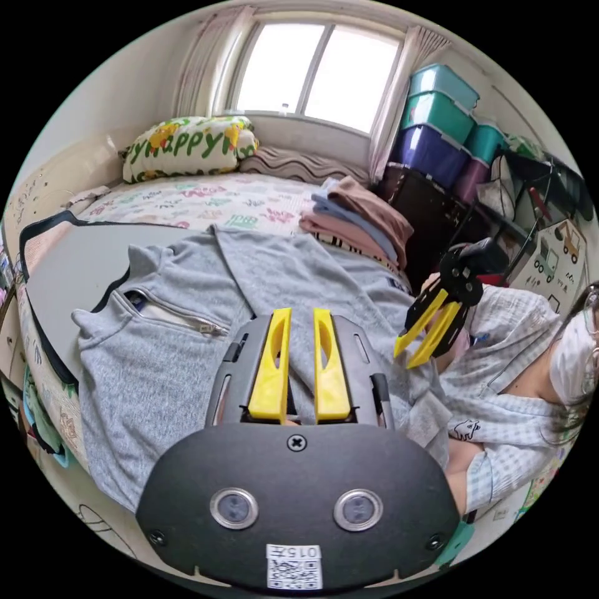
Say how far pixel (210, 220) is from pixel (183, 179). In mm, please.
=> about 848 millimetres
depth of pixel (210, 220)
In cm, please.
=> about 49.1 centimetres
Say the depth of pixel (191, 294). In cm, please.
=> about 27.4 centimetres
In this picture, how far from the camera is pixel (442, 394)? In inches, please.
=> about 9.4 inches
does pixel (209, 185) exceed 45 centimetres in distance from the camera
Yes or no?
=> yes
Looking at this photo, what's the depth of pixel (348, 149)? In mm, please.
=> about 1162 millimetres
